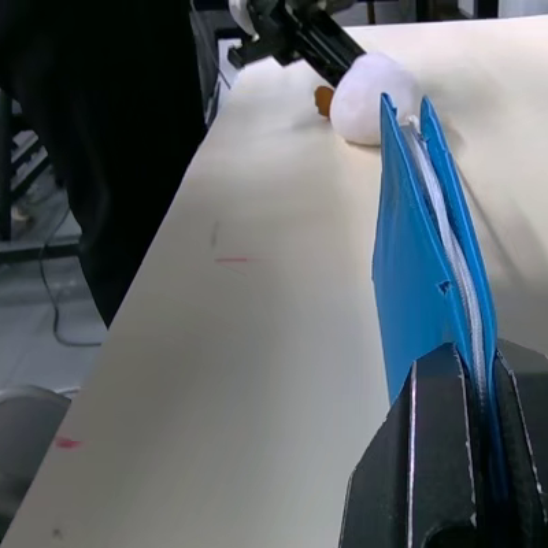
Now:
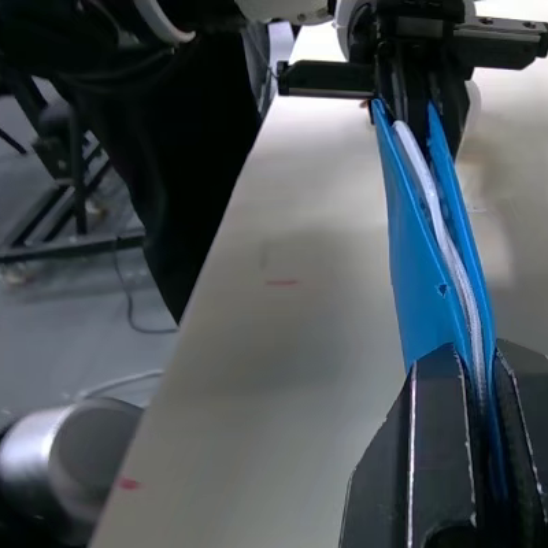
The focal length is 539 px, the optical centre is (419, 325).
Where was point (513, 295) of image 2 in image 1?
hidden
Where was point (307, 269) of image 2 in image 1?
[258, 248]
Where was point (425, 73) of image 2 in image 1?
moved
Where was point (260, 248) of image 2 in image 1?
[210, 230]
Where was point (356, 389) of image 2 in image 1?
[307, 354]
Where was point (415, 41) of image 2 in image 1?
moved
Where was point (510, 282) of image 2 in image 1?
hidden
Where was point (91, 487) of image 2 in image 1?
[14, 477]
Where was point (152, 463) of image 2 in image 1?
[92, 423]
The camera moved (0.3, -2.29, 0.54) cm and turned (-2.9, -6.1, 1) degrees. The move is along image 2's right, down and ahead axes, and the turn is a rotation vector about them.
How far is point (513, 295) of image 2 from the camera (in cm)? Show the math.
Same point in image 1: hidden, so can't triangulate
Depth by eye ≈ 22.8 cm
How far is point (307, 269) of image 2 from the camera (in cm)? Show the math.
Same point in image 1: (258, 248)
Lens distortion: small
With the camera's turn undone = (258, 248) rotated by (2.9, 6.1, -1) degrees = (316, 225)
Shift in y = 225 - 269 = -44 px
Pixels from centre = 225 - 325 = -100 px
Depth = (focal length × move down - pixels from centre × move ahead) / shift = (539 × (-2.29) - (-100) × 0.54) / (-44) = (-1234.31 - (-54)) / (-44) = -1180.31 / (-44) = 26.8 cm
